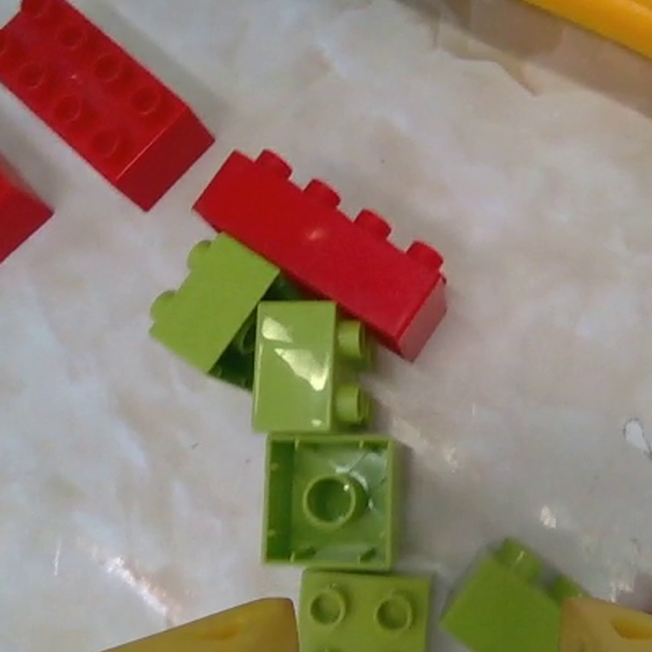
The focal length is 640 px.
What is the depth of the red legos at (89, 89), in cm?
18.4
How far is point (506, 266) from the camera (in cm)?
18.3
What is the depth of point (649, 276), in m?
0.18
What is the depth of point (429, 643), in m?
0.17
